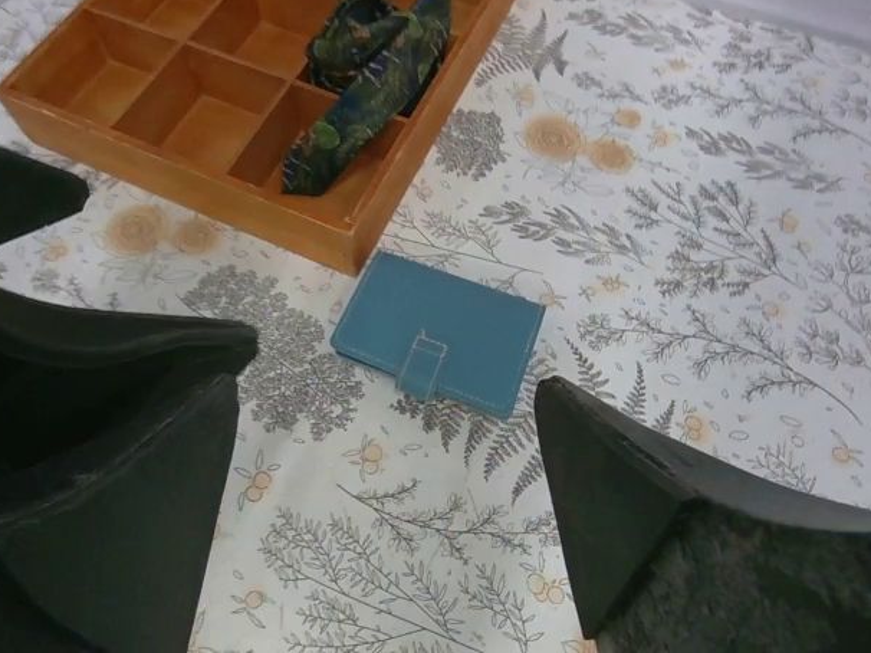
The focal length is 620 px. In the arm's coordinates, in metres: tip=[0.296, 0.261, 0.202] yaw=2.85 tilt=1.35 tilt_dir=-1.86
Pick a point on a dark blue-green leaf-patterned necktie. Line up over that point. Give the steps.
Dark blue-green leaf-patterned necktie: at (375, 52)
Spot straight below the gripper: (400, 522)
Gap right in the picture ≈ -0.011 m
Gap up in the picture ≈ 0.253 m
Picture right, in the arm's axes = (cos(yaw), sin(yaw)) = (cos(2.85), sin(2.85)) = (-0.958, 0.287)
Picture up, in the arm's axes = (-sin(yaw), cos(yaw)) = (-0.287, -0.958)
Move = gap right * picture right + gap up * picture up = -0.011 * (-0.958, 0.287) + 0.253 * (-0.287, -0.958) = (-0.062, -0.246) m
Goal = tip + move = (0.296, 0.261) + (-0.062, -0.246) = (0.234, 0.015) m
Length of the move = sqrt((-0.062)^2 + (-0.246)^2) = 0.254 m
Lined up before moving (within 0.02 m)? 0.254 >= 0.02, so no
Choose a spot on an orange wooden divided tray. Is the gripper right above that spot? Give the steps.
Orange wooden divided tray: at (160, 88)
Spot straight below the gripper: (400, 522)
Gap right in the picture ≈ -0.155 m
Gap up in the picture ≈ 0.265 m
Picture right, in the arm's axes = (cos(yaw), sin(yaw)) = (cos(2.85), sin(2.85)) = (-0.958, 0.287)
Picture up, in the arm's axes = (-sin(yaw), cos(yaw)) = (-0.287, -0.958)
Move = gap right * picture right + gap up * picture up = -0.155 * (-0.958, 0.287) + 0.265 * (-0.287, -0.958) = (0.072, -0.298) m
Goal = tip + move = (0.296, 0.261) + (0.072, -0.298) = (0.368, -0.037) m
Length of the move = sqrt(0.072^2 + (-0.298)^2) = 0.307 m
Lined up (within 0.02 m)? 0.307 >= 0.02, so no
